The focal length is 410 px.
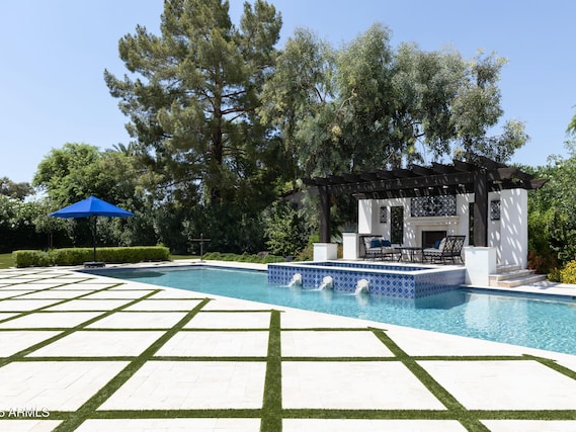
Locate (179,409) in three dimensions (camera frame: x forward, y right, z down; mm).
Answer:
(2940, -771, 1379)

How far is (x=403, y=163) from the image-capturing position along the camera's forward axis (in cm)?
1741

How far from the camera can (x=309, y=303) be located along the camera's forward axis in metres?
8.74

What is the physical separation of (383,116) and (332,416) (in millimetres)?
15979

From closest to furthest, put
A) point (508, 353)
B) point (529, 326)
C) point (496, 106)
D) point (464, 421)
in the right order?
point (464, 421), point (508, 353), point (529, 326), point (496, 106)

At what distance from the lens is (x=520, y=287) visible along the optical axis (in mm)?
9542

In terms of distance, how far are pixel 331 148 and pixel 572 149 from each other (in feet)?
52.6

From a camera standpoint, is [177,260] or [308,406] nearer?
[308,406]

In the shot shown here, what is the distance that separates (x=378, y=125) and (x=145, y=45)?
1421 cm

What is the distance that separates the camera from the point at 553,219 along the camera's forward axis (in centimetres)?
1145

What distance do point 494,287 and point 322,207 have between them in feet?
21.6

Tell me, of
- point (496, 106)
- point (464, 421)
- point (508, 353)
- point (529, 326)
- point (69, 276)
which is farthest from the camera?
point (496, 106)

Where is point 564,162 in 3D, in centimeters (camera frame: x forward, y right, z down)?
(1331, 920, -179)

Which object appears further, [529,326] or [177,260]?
[177,260]

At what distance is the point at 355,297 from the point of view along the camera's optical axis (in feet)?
30.6

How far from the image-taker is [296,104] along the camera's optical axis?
59.1 feet

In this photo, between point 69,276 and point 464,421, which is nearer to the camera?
point 464,421

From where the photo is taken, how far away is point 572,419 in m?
2.67

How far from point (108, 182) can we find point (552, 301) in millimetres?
24916

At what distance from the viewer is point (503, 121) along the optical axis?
1594 cm

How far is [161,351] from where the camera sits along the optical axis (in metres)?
4.43

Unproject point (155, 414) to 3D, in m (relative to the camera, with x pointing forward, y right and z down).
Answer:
(2.86, -0.92, 1.38)

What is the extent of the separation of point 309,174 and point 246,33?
10.7m
